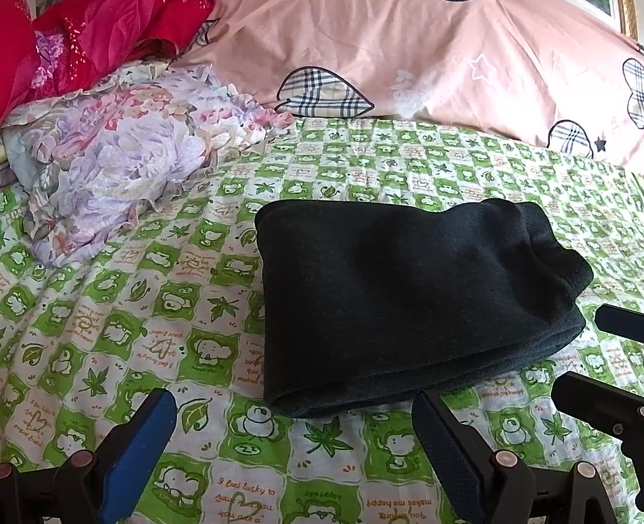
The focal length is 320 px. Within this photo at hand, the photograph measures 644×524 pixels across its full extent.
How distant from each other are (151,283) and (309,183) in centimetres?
22.6

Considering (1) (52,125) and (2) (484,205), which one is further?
(1) (52,125)

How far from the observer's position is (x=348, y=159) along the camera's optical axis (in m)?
0.455

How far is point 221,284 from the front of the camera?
261 mm

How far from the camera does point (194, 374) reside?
18.6 cm

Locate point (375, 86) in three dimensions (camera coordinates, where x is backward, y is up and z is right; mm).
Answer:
(-524, 327, 104)

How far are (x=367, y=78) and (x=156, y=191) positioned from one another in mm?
421

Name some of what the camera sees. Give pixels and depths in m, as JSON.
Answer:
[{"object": "bed sheet", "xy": [40, 348], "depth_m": 0.179}, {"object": "folded pants", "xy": [403, 302], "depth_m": 0.171}, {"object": "pink pillow", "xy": [430, 53], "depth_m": 0.468}]

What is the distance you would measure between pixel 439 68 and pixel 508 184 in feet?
0.778

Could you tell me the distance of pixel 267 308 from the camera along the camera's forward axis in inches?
6.82

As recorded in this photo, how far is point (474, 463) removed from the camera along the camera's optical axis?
6.5 centimetres

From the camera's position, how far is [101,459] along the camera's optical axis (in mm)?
56

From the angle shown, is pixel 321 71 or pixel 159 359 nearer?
pixel 159 359

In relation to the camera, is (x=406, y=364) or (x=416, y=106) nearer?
(x=406, y=364)

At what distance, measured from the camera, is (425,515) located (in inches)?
4.57

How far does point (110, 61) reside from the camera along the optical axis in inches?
13.41

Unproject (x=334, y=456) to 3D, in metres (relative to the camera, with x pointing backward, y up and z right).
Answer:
(-0.147, -0.102, 0.009)

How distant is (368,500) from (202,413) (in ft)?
0.353
